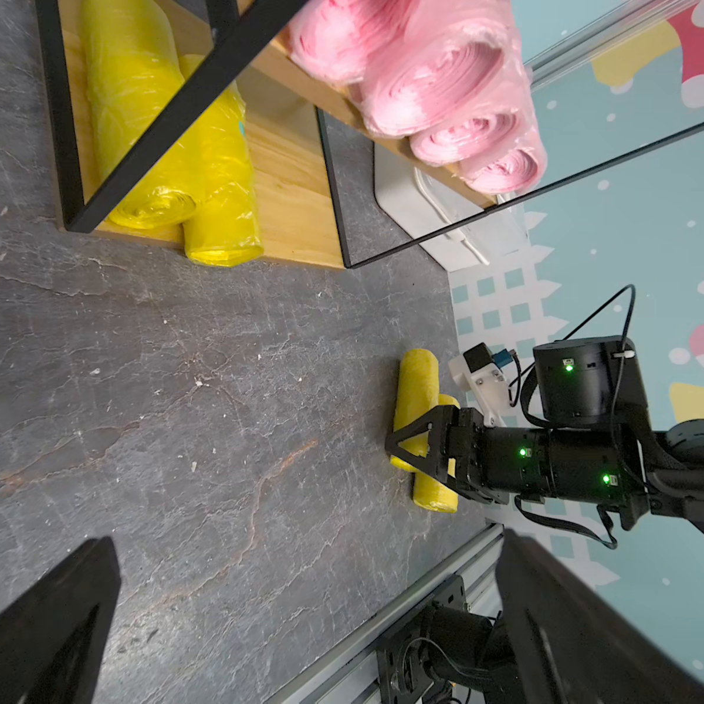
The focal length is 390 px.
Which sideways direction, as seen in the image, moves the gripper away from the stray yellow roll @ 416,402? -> Left
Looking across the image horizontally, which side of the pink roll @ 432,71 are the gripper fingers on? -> Left
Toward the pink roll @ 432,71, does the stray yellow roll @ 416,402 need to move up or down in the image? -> Up
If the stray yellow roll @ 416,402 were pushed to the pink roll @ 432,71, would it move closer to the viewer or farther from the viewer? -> Closer
